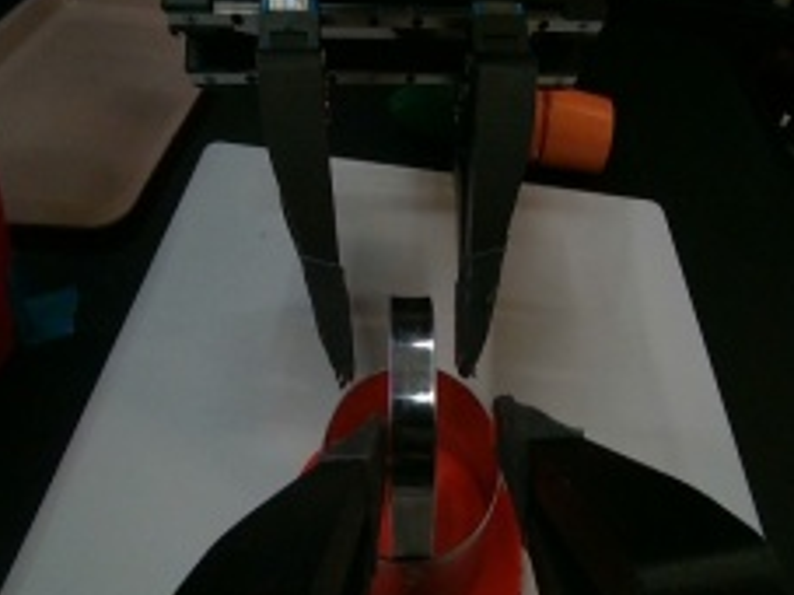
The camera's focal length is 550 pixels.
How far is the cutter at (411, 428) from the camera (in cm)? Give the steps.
True span: about 1.1 cm
Edges: (390, 428), (435, 428)
Apparent span = 435 - 390 = 45 px
Depth = focal length * true span / apparent span = 550 * 1.1 / 45 = 13.4 cm
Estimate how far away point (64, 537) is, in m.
0.20
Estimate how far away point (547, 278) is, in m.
0.29
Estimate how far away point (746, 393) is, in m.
0.26
